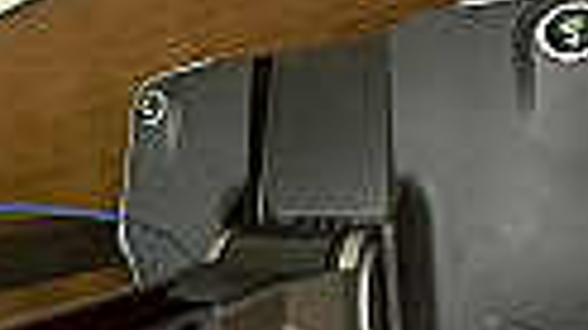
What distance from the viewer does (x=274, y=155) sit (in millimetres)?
582

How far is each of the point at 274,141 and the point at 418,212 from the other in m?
0.227

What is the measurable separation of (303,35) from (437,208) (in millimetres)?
499

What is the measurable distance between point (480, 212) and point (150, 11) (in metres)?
0.865

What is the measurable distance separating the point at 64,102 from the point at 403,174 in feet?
3.195

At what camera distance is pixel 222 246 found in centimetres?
45.9

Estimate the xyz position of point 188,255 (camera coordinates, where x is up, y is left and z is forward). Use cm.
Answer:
(-12.0, 13.8, 57.8)

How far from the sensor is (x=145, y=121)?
661 mm

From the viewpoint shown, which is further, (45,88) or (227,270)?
(45,88)

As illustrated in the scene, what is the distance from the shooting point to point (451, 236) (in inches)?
16.72

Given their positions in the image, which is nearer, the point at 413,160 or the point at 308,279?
the point at 308,279

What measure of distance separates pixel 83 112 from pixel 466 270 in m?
0.976

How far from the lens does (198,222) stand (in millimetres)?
587

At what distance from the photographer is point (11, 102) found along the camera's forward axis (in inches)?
47.60

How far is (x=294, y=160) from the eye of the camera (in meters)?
0.567

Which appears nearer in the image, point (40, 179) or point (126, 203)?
point (126, 203)

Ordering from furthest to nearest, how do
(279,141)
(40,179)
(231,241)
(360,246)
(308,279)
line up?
(40,179), (279,141), (231,241), (360,246), (308,279)

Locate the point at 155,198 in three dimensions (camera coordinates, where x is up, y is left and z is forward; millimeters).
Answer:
(-49, 203, 639)

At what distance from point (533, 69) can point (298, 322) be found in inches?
12.59

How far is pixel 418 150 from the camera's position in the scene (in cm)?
44.9

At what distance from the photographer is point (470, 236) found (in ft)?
1.371

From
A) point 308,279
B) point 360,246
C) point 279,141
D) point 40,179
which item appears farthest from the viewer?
point 40,179

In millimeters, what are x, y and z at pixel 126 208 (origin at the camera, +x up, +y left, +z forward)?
(-64, 252, 658)
